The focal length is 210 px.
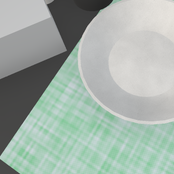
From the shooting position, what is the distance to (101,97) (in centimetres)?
21.9

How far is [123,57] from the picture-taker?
0.25 metres

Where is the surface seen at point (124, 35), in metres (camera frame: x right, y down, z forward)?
(0.046, -0.063, 0.257)

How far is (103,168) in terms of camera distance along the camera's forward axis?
217 millimetres

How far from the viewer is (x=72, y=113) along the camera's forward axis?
0.24m

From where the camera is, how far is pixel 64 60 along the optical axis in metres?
0.26

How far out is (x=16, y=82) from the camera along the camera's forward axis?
261 millimetres

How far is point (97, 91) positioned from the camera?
22.2cm

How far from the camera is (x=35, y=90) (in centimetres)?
25.5

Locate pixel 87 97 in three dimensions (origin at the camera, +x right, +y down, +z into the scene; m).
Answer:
(0.000, 0.012, 0.243)

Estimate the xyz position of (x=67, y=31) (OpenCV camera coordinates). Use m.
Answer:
(-0.026, -0.072, 0.274)

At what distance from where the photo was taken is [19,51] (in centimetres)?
23.0
